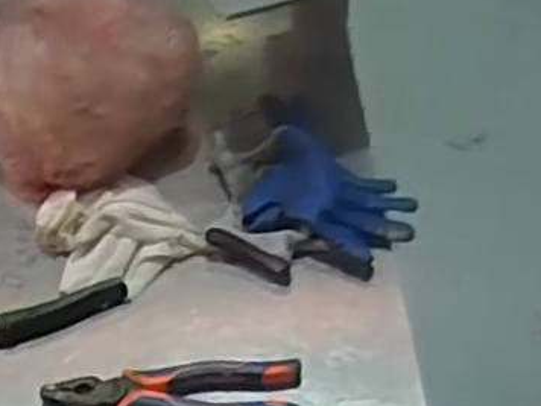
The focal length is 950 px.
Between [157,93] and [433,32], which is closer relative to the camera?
[157,93]

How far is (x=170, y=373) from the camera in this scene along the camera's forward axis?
2.376ft

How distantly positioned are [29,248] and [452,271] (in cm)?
124.5

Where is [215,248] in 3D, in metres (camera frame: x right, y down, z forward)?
(-0.047, 0.039, 0.802)

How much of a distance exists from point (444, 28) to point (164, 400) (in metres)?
1.34

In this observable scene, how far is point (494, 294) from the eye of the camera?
6.258 feet

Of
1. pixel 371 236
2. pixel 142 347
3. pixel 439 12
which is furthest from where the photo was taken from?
pixel 439 12

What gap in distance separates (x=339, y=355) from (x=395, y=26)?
1.21 meters

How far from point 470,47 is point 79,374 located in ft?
4.49

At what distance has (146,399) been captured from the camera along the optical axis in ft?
2.33

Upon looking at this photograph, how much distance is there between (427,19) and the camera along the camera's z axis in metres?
1.86

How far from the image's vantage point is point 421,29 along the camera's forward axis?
1868 mm

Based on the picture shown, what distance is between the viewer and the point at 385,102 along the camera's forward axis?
6.252 feet

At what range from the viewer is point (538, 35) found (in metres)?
1.92

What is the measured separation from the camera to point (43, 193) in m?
0.86

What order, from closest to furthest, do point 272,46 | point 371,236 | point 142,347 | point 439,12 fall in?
point 142,347 < point 371,236 < point 272,46 < point 439,12

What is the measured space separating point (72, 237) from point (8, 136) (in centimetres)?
11.7

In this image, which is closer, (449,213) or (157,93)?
(157,93)

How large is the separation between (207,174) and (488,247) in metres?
1.18

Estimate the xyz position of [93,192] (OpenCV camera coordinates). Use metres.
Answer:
(-0.157, -0.009, 0.838)

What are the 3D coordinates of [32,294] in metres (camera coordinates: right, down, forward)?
(-0.198, 0.076, 0.785)

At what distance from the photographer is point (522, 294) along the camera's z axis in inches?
74.75

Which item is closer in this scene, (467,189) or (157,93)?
(157,93)
